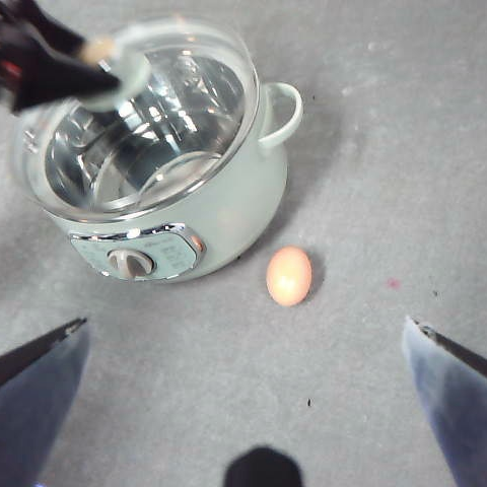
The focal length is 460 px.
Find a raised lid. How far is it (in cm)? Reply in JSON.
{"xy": [180, 101], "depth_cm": 49.8}
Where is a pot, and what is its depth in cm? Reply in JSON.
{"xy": [230, 217], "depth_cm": 41.1}
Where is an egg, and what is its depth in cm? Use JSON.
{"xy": [289, 275], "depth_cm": 41.5}
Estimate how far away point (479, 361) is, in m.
0.106
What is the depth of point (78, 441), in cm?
42.3
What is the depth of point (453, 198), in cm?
45.3
